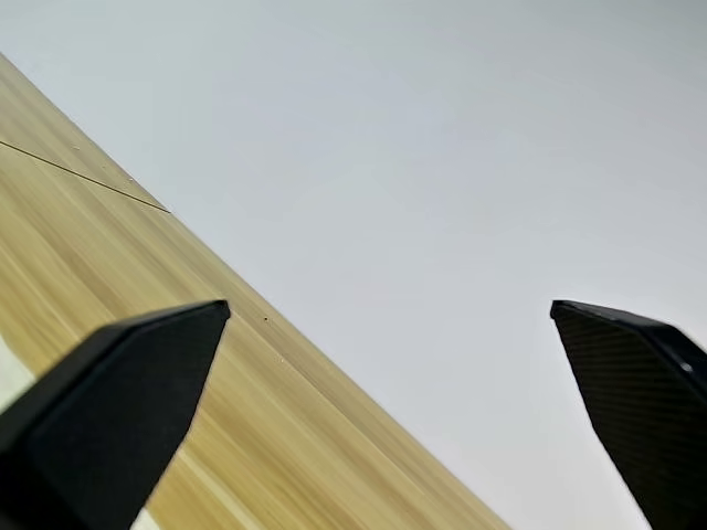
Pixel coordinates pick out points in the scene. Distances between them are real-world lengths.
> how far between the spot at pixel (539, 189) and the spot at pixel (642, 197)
0.152 m.
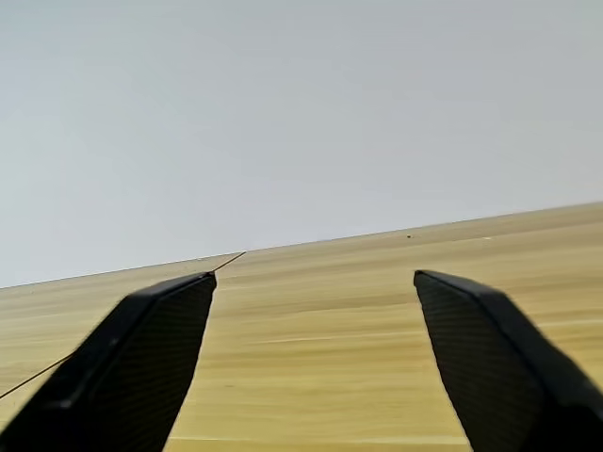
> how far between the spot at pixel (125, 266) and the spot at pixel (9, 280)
0.341 m.
